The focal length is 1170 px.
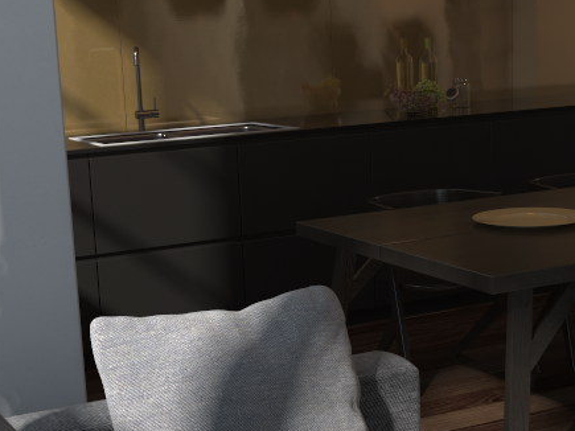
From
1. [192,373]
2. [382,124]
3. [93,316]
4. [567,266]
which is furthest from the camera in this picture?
[382,124]

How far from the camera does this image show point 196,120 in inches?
215

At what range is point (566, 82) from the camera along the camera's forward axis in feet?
21.0

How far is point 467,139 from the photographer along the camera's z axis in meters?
5.30

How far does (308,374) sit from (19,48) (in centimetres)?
84

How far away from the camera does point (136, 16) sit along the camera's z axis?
5.28 metres

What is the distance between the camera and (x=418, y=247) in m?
3.31

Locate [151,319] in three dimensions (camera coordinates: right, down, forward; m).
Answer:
(-0.23, 0.18, 2.01)

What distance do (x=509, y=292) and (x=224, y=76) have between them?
2750 mm

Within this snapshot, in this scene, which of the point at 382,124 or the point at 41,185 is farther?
the point at 382,124

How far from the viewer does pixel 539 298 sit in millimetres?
5535

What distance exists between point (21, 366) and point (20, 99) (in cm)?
53

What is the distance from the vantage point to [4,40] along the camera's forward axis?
7.31ft

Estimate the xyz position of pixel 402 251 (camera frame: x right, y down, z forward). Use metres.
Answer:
(0.32, 0.10, 3.27)

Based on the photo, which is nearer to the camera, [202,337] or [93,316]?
[202,337]

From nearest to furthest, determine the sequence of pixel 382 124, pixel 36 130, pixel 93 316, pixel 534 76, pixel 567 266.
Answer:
1. pixel 36 130
2. pixel 567 266
3. pixel 93 316
4. pixel 382 124
5. pixel 534 76

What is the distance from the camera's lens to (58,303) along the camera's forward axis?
92.0 inches

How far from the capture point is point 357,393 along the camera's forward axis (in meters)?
2.08

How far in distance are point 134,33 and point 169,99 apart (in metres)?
0.34

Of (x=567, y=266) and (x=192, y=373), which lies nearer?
(x=192, y=373)

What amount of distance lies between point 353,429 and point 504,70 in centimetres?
444

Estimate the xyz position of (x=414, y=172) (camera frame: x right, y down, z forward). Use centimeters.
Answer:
(56, -19, 520)

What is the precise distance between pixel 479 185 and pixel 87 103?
1.81m
